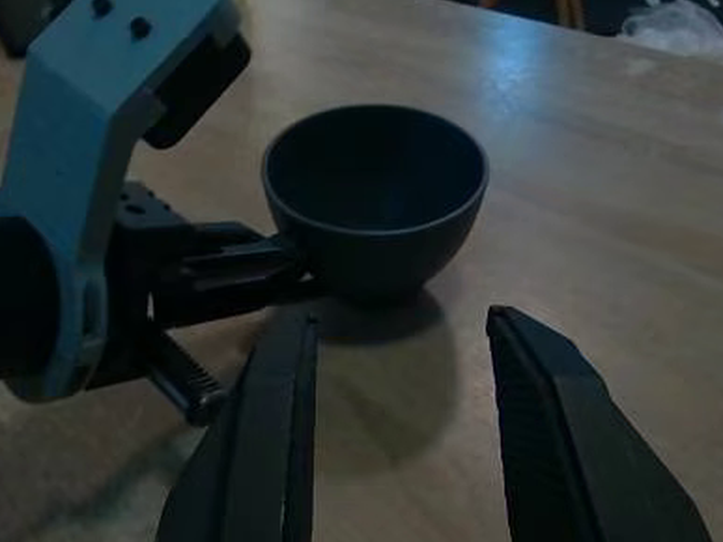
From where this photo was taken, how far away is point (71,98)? 186 millimeters
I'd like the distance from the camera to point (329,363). 312 millimeters
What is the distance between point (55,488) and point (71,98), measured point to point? 151 millimeters
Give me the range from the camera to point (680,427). 277 millimeters
